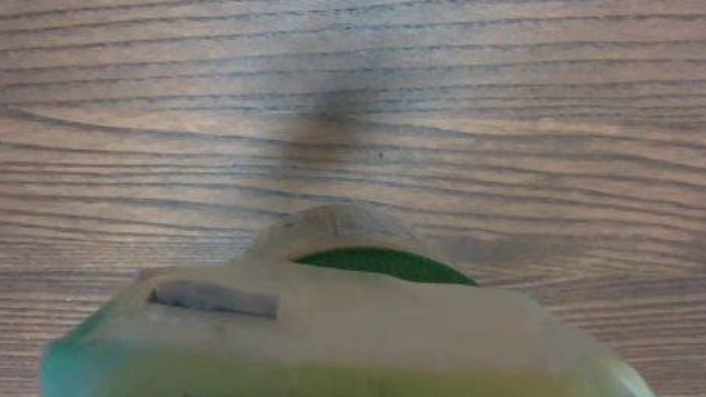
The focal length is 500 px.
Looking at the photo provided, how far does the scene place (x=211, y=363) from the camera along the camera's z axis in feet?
0.200

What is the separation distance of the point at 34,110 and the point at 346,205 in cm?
13.8

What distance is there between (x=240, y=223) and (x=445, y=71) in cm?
11.2

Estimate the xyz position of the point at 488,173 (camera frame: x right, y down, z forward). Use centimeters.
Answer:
(6.1, -1.1, 22.6)

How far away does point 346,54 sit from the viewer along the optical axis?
0.694ft

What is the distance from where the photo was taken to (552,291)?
0.786 feet

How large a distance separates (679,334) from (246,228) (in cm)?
22.0

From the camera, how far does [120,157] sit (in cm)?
21.6

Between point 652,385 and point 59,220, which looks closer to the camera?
point 59,220

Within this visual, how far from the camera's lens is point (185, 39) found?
0.679 ft

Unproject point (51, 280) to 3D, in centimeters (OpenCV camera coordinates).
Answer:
(-13.8, 3.8, 22.5)

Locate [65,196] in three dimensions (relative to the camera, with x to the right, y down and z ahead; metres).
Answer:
(-0.127, -0.001, 0.218)

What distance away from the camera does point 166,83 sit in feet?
0.690

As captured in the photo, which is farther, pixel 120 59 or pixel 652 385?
pixel 652 385

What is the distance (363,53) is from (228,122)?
65mm

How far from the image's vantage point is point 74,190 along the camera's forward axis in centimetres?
21.7

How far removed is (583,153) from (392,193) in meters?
0.088

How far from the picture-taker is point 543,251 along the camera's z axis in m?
0.235

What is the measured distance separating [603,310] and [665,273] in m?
0.034

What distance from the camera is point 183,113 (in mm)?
213

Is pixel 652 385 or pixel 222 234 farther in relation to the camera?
pixel 652 385
